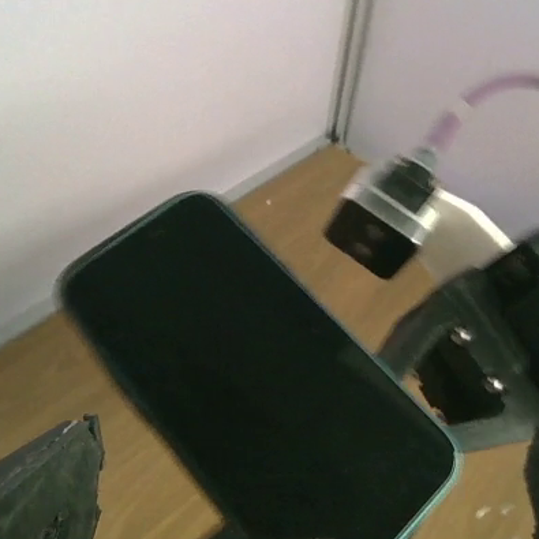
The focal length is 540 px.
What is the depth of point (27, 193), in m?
0.49
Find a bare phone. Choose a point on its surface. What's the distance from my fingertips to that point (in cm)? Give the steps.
Where the fingertips would meet: at (312, 451), depth: about 9.5 cm
Bare phone: at (299, 434), depth: about 17.5 cm
Forward = object depth - fingertip depth = 17.5 - 9.5 = 8.0 cm
Right of the fingertips: about -0.3 cm
Down from the fingertips: about 2.3 cm
Total distance = sqrt(forward^2 + right^2 + down^2) = sqrt(8.0^2 + (-0.3)^2 + 2.3^2) = 8.3 cm
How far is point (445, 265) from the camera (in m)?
0.24
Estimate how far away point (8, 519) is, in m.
0.07
